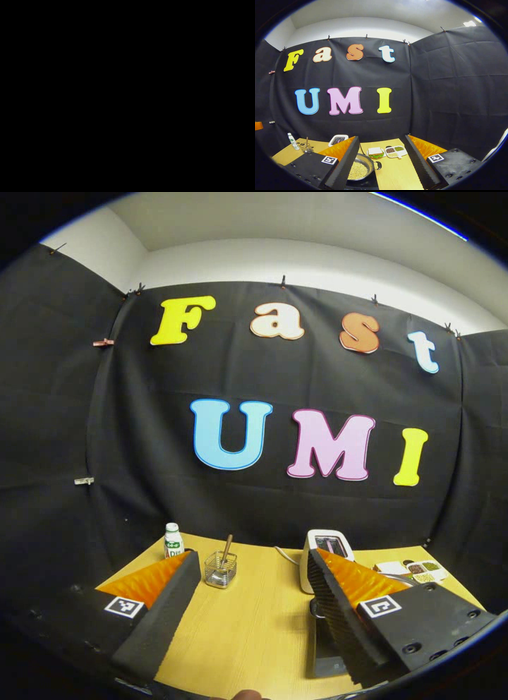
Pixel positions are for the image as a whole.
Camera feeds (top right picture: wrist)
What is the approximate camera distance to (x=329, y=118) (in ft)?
2.713

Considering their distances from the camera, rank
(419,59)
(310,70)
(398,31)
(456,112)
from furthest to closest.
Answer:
1. (398,31)
2. (419,59)
3. (310,70)
4. (456,112)

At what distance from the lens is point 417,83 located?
1.035 metres

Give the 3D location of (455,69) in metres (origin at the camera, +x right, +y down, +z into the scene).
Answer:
(0.665, -0.259, 0.597)

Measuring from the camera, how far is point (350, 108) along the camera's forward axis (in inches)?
35.34

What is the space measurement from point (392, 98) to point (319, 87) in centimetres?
81.2

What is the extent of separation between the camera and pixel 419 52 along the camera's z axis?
0.997 m

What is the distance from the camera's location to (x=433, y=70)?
2.718 feet

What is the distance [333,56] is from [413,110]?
3.884 ft

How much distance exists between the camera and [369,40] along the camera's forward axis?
995mm

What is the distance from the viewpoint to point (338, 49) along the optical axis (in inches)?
34.02

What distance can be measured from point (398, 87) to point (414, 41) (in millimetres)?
1050

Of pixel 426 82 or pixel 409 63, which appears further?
pixel 409 63

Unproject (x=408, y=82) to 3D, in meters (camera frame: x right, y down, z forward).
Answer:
(0.347, -0.174, 1.133)

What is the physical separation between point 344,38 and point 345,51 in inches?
9.07

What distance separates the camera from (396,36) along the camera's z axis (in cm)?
117.6

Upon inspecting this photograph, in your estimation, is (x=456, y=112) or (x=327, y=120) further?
(x=327, y=120)
